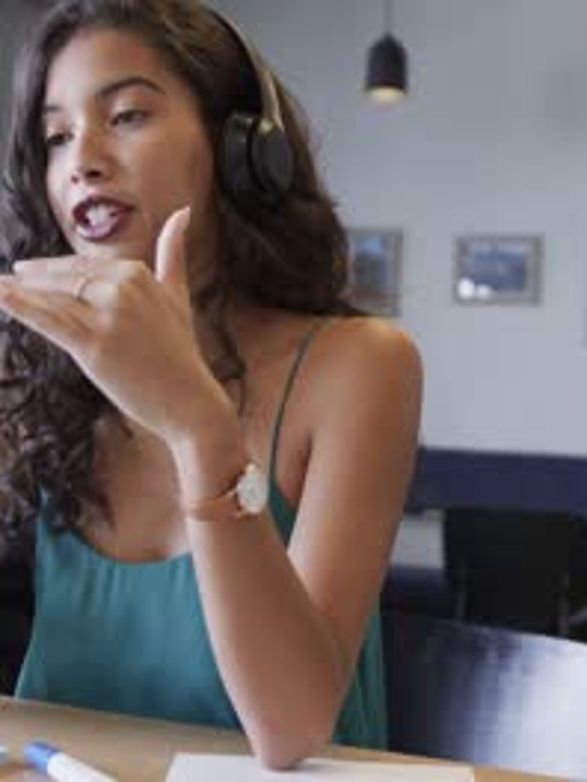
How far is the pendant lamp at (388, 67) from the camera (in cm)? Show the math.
Endpoints: (386, 31), (385, 103)
True size ≈ 27.3 cm
Size in pixels = √((386 − 385)² + (103 − 31)²) = 72 px
Focal length ≈ 1260 px
Distance from the camera = focal length × true size / size in pixels = 1260 × 27.3 / 72 = 477.8 cm
